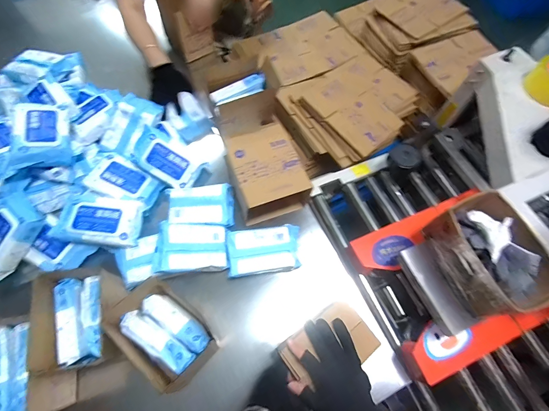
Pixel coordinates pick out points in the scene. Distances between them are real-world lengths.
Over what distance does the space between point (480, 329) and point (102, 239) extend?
2.836ft

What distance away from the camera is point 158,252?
59.2cm

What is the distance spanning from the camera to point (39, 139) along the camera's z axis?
0.65m

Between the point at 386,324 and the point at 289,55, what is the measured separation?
908mm

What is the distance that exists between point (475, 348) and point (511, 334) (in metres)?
0.08

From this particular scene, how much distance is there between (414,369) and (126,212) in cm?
70.1

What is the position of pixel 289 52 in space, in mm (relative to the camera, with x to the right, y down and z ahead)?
(51, -545, 1031)

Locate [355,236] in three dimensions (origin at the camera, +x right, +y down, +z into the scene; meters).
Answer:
(0.287, 0.110, 1.035)

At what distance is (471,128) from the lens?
2.710ft

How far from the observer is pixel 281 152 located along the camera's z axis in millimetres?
681

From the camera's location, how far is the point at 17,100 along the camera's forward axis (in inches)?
28.80

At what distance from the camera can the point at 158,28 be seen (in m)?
1.02

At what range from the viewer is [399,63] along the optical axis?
1034mm

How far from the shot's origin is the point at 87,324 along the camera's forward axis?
1.719 ft

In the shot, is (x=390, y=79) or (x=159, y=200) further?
(x=390, y=79)

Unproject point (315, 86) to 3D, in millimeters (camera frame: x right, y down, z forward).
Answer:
(135, -392, 949)

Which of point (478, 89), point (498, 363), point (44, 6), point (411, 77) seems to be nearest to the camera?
point (498, 363)

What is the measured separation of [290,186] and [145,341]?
1.334 feet

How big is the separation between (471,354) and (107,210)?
87.2 cm

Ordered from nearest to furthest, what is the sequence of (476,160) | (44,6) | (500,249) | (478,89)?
1. (500,249)
2. (478,89)
3. (476,160)
4. (44,6)

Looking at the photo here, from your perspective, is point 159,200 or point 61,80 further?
point 61,80

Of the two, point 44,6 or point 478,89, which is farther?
point 44,6

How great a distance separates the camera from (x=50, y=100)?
0.73 metres
